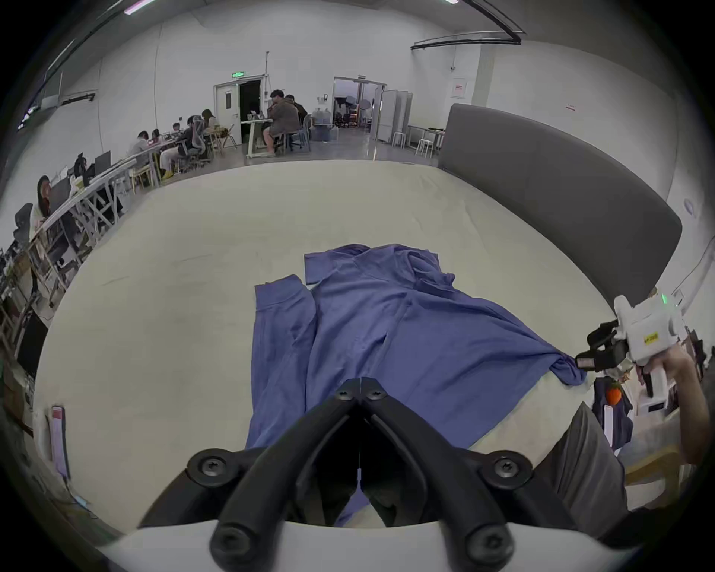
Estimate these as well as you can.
<question>Roughly how far is the surface at (x=256, y=269) from the surface at (x=529, y=244) in the actual scene, in inches? Number only.</question>
<answer>35.3</answer>
<question>Give the 3D distance separating the surface at (x=467, y=249) and the surface at (x=344, y=200). I need it in inches. Number only.</question>
<answer>16.2</answer>
<question>The surface at (x=334, y=302) vs the surface at (x=467, y=249), which is nearer the lens?</question>
<answer>surface at (x=334, y=302)</answer>
